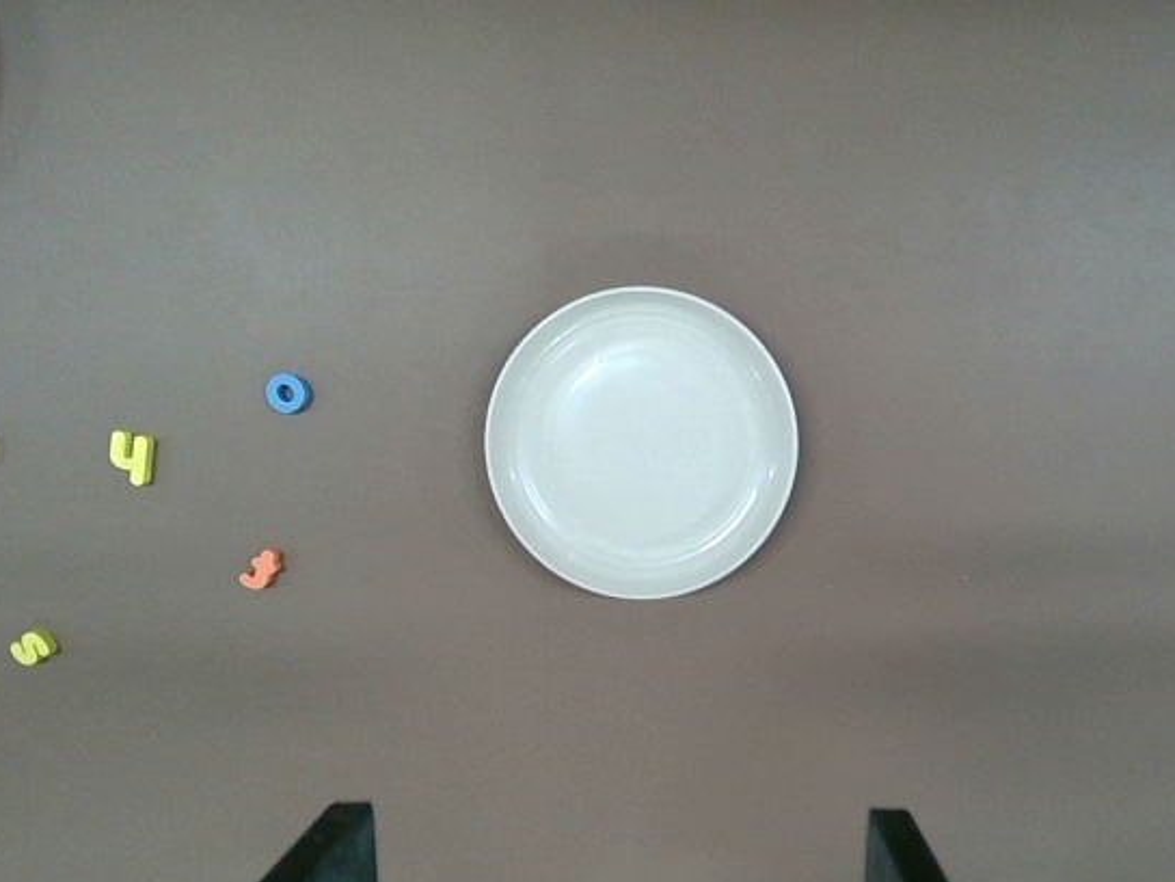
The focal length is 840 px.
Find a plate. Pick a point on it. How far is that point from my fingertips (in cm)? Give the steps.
Where the fingertips would meet: pixel (628, 826), depth ≈ 16.4 cm
Plate: pixel (642, 422), depth ≈ 54.7 cm
Ahead = object depth - fingertip depth = 54.7 - 16.4 = 38.3 cm
Right of the fingertips ≈ -1.6 cm
Down from the fingertips ≈ -12.5 cm
Total distance = √(ahead² + right² + down²) = √(38.3² + (-1.6)² + (-12.5)²) = 40.3 cm
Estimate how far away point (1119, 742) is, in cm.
59.1
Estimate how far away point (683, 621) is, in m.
0.57
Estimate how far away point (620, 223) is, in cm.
52.8
